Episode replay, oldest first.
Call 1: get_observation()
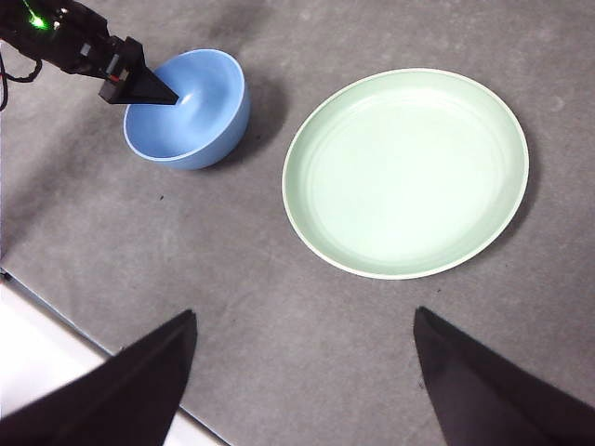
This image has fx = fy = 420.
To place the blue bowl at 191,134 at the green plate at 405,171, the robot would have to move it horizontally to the right in the image.
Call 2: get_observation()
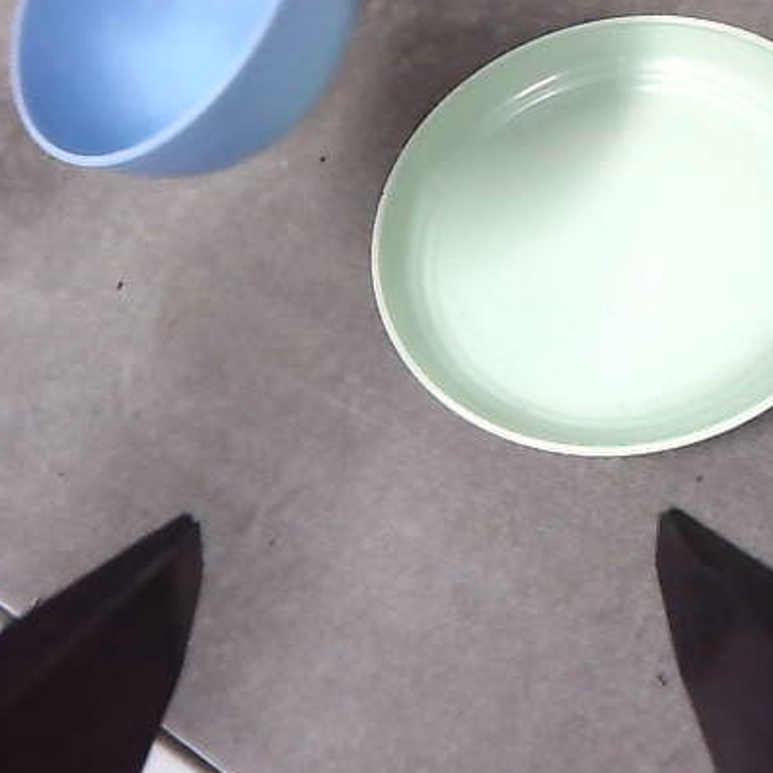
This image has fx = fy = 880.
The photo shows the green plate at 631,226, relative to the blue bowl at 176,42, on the right.
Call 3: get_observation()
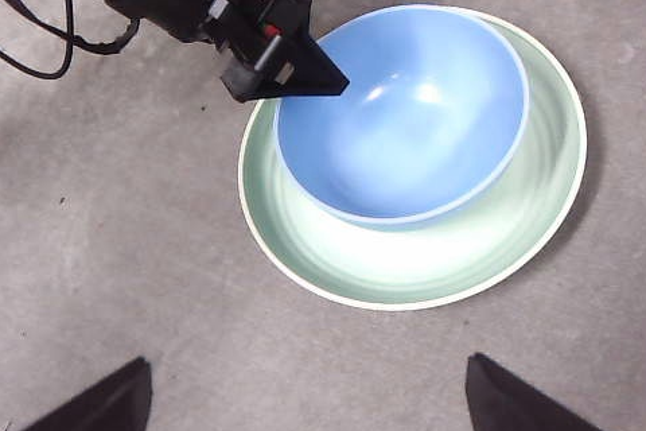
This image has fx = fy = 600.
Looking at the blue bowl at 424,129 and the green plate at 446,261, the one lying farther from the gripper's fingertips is the blue bowl.
